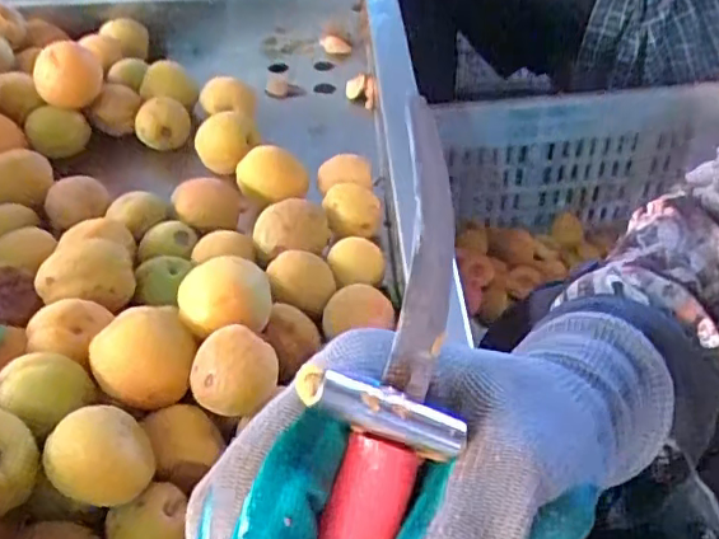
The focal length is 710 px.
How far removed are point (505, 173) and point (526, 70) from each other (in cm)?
26.7

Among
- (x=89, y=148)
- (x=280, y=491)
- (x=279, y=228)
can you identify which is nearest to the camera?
(x=280, y=491)

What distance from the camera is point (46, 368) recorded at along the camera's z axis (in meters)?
0.310

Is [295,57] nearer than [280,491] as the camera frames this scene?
No

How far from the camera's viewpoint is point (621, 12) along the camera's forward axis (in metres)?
0.792

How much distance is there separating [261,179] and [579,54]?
0.588m

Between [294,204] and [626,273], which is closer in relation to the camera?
[626,273]

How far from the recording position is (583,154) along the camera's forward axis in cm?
83.2

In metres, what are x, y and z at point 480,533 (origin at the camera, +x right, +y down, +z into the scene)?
(0.025, 0.054, 0.145)

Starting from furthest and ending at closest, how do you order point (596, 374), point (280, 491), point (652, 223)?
point (652, 223), point (596, 374), point (280, 491)

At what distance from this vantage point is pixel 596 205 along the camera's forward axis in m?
0.895

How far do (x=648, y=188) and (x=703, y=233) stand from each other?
64.8cm

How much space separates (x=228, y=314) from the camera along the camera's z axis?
0.325 metres

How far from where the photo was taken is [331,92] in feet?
1.855

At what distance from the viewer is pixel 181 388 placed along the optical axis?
12.55 inches

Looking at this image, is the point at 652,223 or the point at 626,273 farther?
the point at 652,223

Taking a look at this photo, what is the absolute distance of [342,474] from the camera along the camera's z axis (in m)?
0.153

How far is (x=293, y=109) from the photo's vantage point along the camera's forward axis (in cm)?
55.1

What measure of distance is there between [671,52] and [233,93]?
58.4 centimetres

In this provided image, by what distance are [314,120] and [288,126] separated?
0.029 meters

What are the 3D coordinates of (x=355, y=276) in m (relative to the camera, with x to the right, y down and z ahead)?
(-0.002, 0.004, 0.403)

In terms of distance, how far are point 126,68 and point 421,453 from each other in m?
0.460

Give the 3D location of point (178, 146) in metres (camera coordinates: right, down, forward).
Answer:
(-0.129, -0.088, 0.510)
